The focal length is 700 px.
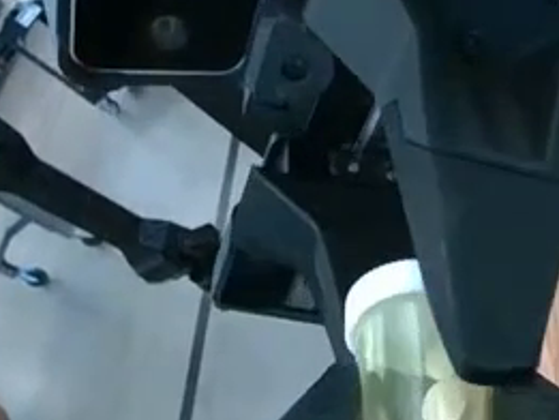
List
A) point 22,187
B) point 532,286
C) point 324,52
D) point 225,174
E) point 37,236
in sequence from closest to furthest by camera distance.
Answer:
1. point 532,286
2. point 324,52
3. point 22,187
4. point 225,174
5. point 37,236

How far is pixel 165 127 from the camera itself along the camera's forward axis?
11.696ft

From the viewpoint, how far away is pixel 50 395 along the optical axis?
3034 mm

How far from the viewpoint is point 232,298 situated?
21.6 cm

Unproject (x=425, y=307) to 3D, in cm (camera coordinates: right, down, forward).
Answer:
(2.2, 1.5, 10.5)

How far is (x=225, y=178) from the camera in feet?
9.48

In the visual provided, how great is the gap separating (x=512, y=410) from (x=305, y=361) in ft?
6.45

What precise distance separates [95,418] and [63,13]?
8.890 ft

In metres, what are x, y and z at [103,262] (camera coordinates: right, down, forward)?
(-0.818, 0.254, 3.375)

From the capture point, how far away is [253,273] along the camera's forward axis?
214 millimetres

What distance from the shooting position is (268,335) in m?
2.20

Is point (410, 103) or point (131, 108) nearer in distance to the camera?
point (410, 103)

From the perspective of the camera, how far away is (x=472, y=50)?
0.390 feet

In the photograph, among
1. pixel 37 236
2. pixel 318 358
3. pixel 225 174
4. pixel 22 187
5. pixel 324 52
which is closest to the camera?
pixel 324 52

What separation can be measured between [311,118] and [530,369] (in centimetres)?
9.5

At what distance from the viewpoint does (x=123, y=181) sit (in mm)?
3536

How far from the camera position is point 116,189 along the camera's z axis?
352.6 centimetres

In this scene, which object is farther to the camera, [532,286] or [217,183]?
[217,183]

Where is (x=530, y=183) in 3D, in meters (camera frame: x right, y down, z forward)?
(0.040, -0.004, 0.108)

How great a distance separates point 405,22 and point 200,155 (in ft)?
10.02

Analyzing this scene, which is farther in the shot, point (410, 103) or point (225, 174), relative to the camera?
point (225, 174)

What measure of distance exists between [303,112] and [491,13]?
61mm

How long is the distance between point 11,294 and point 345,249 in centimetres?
408.6
